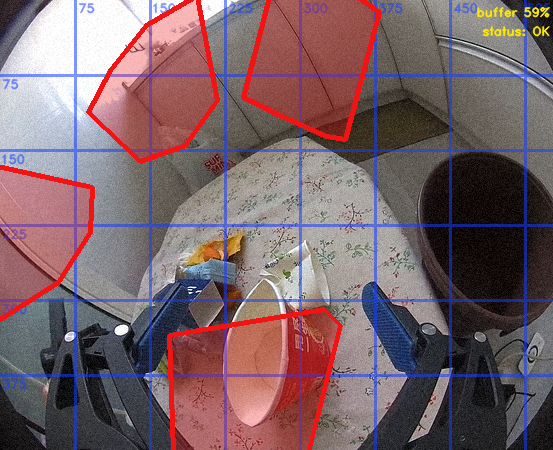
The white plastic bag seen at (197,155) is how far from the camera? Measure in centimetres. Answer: approx. 87.8cm
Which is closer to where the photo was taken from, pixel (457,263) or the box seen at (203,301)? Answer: the box seen at (203,301)
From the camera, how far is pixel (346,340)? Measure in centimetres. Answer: approx. 20.8cm
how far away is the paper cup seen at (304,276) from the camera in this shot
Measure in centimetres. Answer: approx. 24.2cm
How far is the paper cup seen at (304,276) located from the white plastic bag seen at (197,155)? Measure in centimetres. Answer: approx. 83.5cm
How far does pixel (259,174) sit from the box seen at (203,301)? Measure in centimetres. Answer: approx. 34.4cm
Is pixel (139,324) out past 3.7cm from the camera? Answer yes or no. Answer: yes
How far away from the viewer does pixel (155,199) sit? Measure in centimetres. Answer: approx. 79.7cm
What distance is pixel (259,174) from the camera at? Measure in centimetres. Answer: approx. 51.1cm
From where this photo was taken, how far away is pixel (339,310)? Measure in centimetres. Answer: approx. 23.4cm
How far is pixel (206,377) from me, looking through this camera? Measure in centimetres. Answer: approx. 25.2cm
